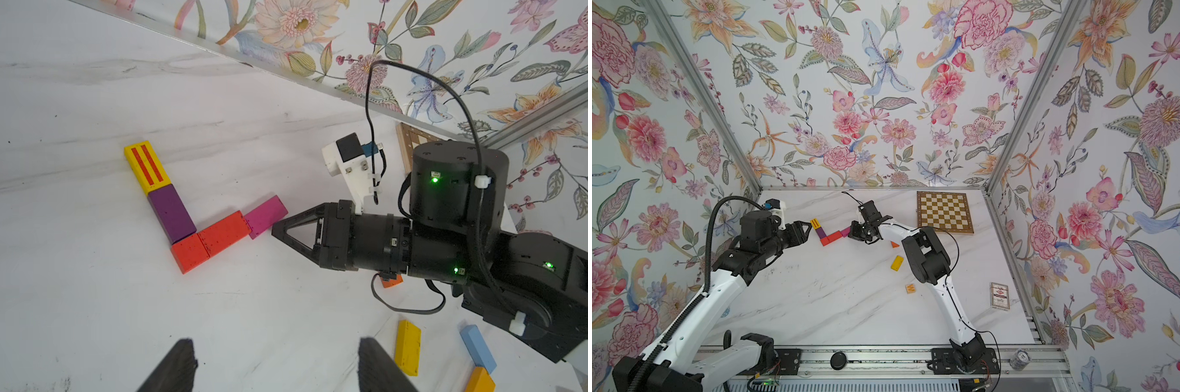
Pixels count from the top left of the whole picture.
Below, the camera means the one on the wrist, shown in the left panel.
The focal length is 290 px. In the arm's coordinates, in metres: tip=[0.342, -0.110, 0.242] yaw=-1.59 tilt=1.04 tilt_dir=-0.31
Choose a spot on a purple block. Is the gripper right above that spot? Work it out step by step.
Purple block: pixel (171, 214)
Where the gripper would land: (172, 361)
Error right in the image ≈ -0.025 m
Error up in the image ≈ 0.134 m
Image right, in the arm's axes = (cos(yaw), sin(yaw)) = (cos(-1.59), sin(-1.59)) = (-0.019, -1.000)
Image up, in the arm's axes = (-sin(yaw), cos(yaw)) = (1.000, -0.019)
Move = error right × image right + error up × image up = -0.025 × (-0.019, -1.000) + 0.134 × (1.000, -0.019) = (0.134, 0.022) m
Target = tip + move = (0.342, -0.110) + (0.134, 0.022) = (0.476, -0.088) m
Distance to move = √(0.134² + 0.022²) = 0.136 m
Lined up (within 0.02 m)? 0.136 ≥ 0.02, so no
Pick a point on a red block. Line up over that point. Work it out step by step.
Red block: pixel (225, 233)
Where the gripper would land: (172, 361)
Error right in the image ≈ 0.038 m
Error up in the image ≈ 0.123 m
Image right, in the arm's axes = (cos(yaw), sin(yaw)) = (cos(-1.59), sin(-1.59)) = (-0.019, -1.000)
Image up, in the arm's axes = (-sin(yaw), cos(yaw)) = (1.000, -0.019)
Move = error right × image right + error up × image up = 0.038 × (-0.019, -1.000) + 0.123 × (1.000, -0.019) = (0.122, -0.040) m
Target = tip + move = (0.342, -0.110) + (0.122, -0.040) = (0.464, -0.150) m
Distance to move = √(0.122² + (-0.040)²) = 0.128 m
Lined up before moving (within 0.02 m)? 0.128 ≥ 0.02, so no
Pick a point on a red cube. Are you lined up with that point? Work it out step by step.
Red cube: pixel (189, 253)
Where the gripper would land: (172, 361)
Error right in the image ≈ -0.001 m
Error up in the image ≈ 0.095 m
Image right, in the arm's axes = (cos(yaw), sin(yaw)) = (cos(-1.59), sin(-1.59)) = (-0.019, -1.000)
Image up, in the arm's axes = (-sin(yaw), cos(yaw)) = (1.000, -0.019)
Move = error right × image right + error up × image up = -0.001 × (-0.019, -1.000) + 0.095 × (1.000, -0.019) = (0.095, -0.001) m
Target = tip + move = (0.342, -0.110) + (0.095, -0.001) = (0.437, -0.111) m
Distance to move = √(0.095² + (-0.001)²) = 0.095 m
Lined up (within 0.02 m)? 0.095 ≥ 0.02, so no
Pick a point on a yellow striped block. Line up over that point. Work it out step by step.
Yellow striped block: pixel (145, 166)
Where the gripper would land: (172, 361)
Error right in the image ≈ -0.061 m
Error up in the image ≈ 0.181 m
Image right, in the arm's axes = (cos(yaw), sin(yaw)) = (cos(-1.59), sin(-1.59)) = (-0.019, -1.000)
Image up, in the arm's axes = (-sin(yaw), cos(yaw)) = (1.000, -0.019)
Move = error right × image right + error up × image up = -0.061 × (-0.019, -1.000) + 0.181 × (1.000, -0.019) = (0.182, 0.058) m
Target = tip + move = (0.342, -0.110) + (0.182, 0.058) = (0.524, -0.052) m
Distance to move = √(0.182² + 0.058²) = 0.191 m
Lined up before moving (within 0.02 m)? 0.191 ≥ 0.02, so no
